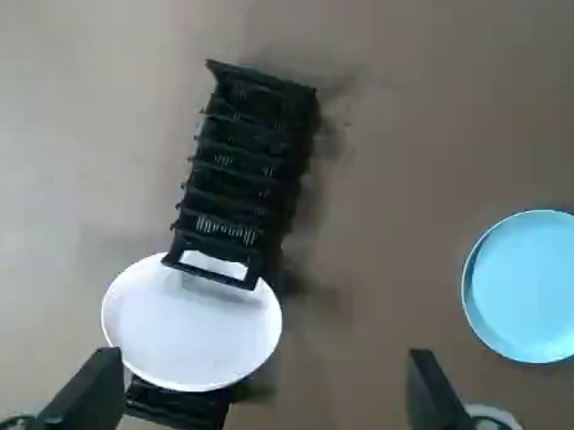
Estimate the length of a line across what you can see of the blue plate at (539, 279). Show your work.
Physical size ≈ 18.3 cm
Edge pixels: (541, 210), (541, 362)
Apparent size = 362 - 210 = 152 px
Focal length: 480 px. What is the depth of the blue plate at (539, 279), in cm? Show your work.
Distance = focal length · physical size / apparent size = 480 · 18.3 / 152 = 57.8 cm
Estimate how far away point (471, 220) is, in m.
0.576
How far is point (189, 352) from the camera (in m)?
0.473
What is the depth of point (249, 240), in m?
0.541
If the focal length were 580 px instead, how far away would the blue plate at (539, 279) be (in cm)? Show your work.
Distance = focal length · physical size / apparent size = 580 · 18.3 / 152 = 69.8 cm
